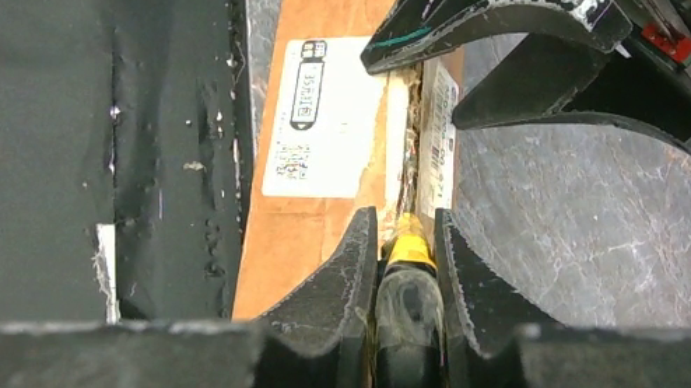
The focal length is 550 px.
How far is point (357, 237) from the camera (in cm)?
12.0
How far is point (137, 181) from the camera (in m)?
0.27
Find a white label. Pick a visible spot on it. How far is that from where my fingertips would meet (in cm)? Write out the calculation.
Where the fingertips would meet: pixel (410, 222), depth ≈ 14.9 cm
White label: pixel (328, 102), depth ≈ 24.0 cm
Forward = object depth - fingertip depth = 24.0 - 14.9 = 9.1 cm
Right of the fingertips ≈ -3.7 cm
Down from the fingertips ≈ -3.9 cm
Distance = √(forward² + right² + down²) = √(9.1² + (-3.7)² + (-3.9)²) = 10.6 cm
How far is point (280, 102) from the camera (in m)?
0.25
